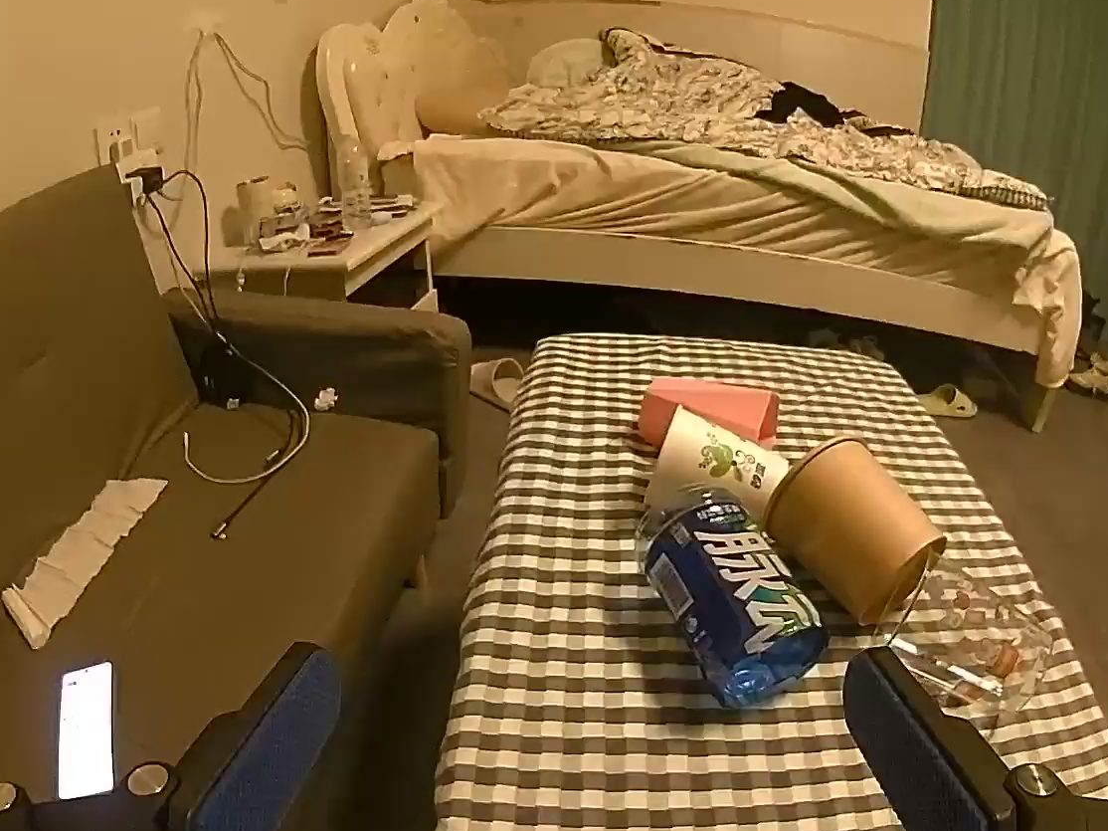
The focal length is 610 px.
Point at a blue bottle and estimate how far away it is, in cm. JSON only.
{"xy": [753, 631], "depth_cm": 25.9}
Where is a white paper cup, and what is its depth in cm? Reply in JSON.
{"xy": [698, 452], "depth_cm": 36.9}
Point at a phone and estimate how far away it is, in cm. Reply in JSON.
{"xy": [85, 690], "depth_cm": 43.8}
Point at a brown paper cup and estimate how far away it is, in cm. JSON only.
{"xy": [836, 515], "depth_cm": 32.1}
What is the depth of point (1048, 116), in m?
2.045
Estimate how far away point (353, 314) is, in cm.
83.8
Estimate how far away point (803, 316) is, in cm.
162.6
